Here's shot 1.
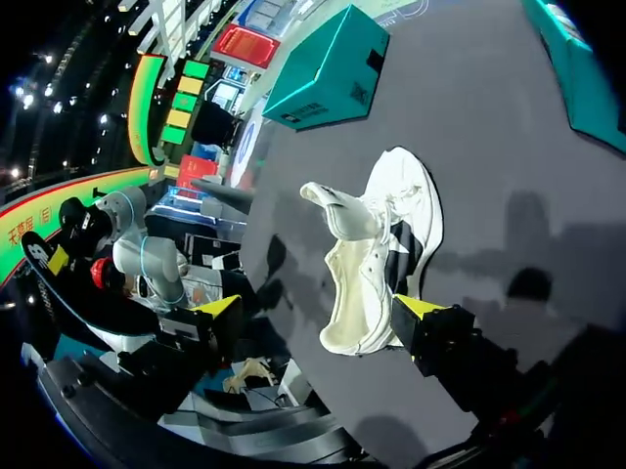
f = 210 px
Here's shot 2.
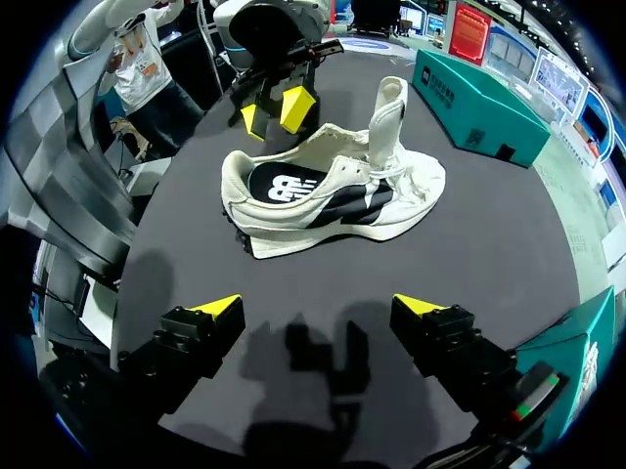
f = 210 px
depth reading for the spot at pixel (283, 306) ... 217 millimetres.
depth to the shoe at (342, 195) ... 189 millimetres.
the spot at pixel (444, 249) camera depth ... 240 millimetres.
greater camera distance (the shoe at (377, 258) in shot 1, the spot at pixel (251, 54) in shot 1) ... The spot at pixel (251, 54) in shot 1.
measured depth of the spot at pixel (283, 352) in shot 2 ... 190 millimetres.
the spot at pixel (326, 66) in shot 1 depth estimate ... 310 millimetres.
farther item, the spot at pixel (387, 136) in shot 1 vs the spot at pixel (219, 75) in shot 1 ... The spot at pixel (219, 75) in shot 1.
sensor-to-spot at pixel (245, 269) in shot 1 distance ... 882 millimetres.
